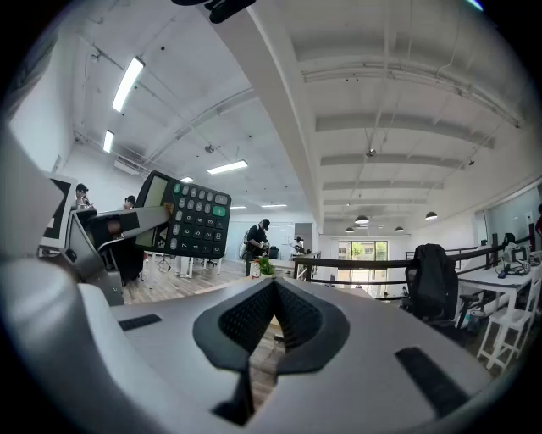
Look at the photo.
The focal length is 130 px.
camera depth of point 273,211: 722 centimetres
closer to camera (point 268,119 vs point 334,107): point 334,107
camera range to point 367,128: 217 centimetres
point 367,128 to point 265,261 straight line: 344 centimetres
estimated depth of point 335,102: 183 centimetres
